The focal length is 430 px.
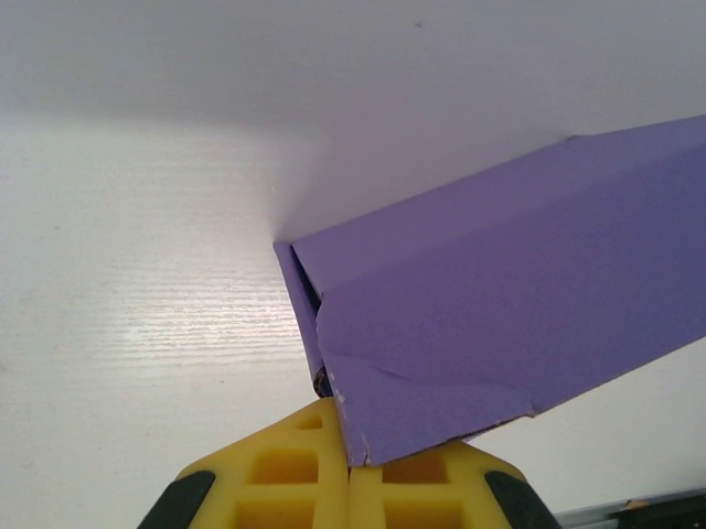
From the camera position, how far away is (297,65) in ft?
0.55

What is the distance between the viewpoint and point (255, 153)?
173 millimetres

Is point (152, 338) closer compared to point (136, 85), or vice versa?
point (136, 85)

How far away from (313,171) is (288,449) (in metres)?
0.13

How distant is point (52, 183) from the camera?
0.15 m

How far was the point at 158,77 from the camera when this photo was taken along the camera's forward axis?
0.506 feet

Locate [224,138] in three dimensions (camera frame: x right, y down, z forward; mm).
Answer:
(-49, -49, 167)

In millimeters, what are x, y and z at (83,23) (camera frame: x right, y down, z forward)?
(-89, -80, 143)

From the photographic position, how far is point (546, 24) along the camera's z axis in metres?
0.19

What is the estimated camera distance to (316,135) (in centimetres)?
17.8

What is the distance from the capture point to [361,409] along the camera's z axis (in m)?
0.07

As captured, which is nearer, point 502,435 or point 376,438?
point 376,438

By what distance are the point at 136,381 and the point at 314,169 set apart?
0.12m

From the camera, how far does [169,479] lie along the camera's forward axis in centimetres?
21.0

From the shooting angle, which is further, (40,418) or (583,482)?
(583,482)

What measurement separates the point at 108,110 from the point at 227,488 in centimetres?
14.5

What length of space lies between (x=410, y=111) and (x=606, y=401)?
23.4cm

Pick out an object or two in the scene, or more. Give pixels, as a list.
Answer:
- paper box (496,298)
